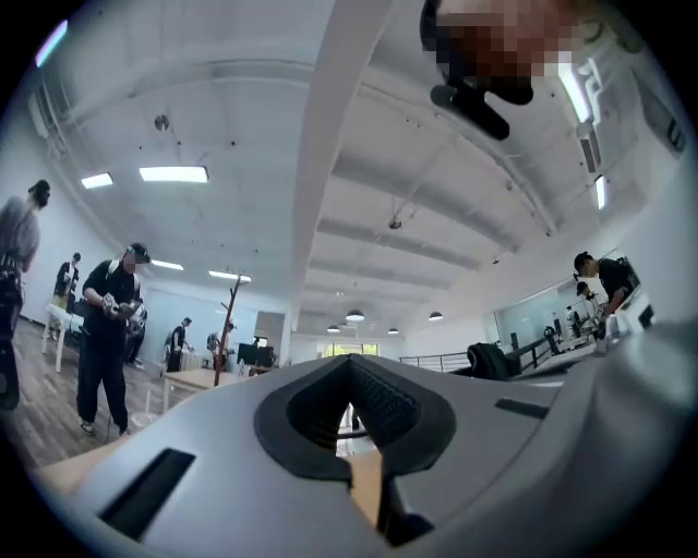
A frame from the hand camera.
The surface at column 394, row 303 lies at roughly 7.5 m from the camera.
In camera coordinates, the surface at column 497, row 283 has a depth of 4.6 m.
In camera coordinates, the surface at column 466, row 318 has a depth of 5.4 m.
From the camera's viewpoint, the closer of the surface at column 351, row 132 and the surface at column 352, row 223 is the surface at column 351, row 132.
